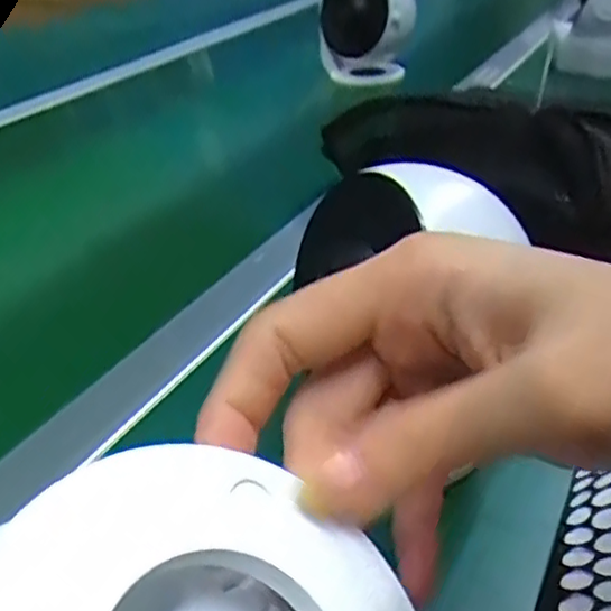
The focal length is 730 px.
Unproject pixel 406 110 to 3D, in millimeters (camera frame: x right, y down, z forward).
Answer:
(74, -142, 535)

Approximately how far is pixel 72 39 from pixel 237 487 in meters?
1.198

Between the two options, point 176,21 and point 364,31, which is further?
point 176,21

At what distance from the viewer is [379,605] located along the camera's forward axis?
13.9 centimetres

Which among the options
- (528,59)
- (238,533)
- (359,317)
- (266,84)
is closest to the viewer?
(238,533)

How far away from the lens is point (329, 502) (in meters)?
0.140

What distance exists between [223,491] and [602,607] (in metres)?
0.125

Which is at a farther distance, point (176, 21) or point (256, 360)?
point (176, 21)

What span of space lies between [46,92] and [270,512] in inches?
49.98

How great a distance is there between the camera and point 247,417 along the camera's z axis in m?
0.150

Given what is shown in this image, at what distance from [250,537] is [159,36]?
3.644 ft

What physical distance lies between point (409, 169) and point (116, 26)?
0.987 m

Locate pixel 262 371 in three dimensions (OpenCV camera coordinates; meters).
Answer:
(-0.009, 0.014, 0.151)

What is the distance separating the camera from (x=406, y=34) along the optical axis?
0.797m

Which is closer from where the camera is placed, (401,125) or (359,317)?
(359,317)

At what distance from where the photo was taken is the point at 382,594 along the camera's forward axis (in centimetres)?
14.1

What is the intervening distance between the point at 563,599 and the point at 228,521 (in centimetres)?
12.5

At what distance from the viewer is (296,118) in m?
0.987

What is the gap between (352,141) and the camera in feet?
1.741

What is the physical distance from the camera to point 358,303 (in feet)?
0.496

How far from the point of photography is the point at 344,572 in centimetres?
13.9

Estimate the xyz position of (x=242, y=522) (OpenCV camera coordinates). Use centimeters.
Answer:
(-1.1, 3.9, 13.3)

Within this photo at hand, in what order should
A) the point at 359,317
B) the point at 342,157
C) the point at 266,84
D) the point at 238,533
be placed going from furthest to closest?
the point at 266,84, the point at 342,157, the point at 359,317, the point at 238,533
